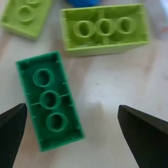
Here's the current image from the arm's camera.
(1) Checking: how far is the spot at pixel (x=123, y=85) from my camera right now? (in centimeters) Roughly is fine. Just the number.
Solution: 14
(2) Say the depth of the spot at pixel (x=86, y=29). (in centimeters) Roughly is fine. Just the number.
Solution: 12
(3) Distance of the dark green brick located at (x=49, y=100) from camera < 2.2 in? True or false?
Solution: False
